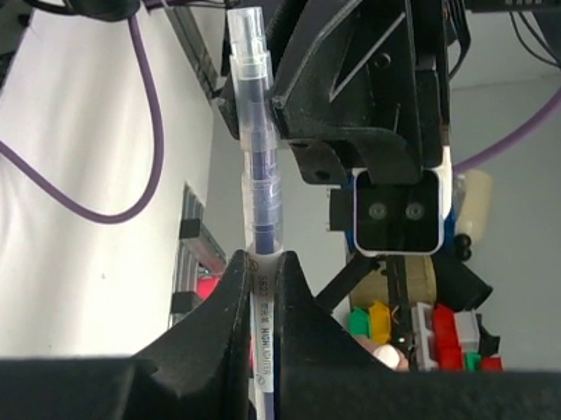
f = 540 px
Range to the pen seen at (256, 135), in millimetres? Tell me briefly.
From the viewpoint of this photo, the pen seen at (256, 135) is 127 mm away.
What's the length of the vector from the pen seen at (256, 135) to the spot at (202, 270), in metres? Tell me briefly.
The distance separating the pen seen at (256, 135) and the spot at (202, 270) is roughly 0.768 m.
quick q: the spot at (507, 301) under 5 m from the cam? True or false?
True.
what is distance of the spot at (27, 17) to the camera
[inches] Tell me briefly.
The z-distance from the camera to the spot at (27, 17) is 18.4 in.
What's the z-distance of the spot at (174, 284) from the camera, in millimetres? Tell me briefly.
In camera coordinates, the spot at (174, 284) has a depth of 758 mm.
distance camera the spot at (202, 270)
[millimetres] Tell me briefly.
From where the picture was taken, the spot at (202, 270) is about 877 mm away.
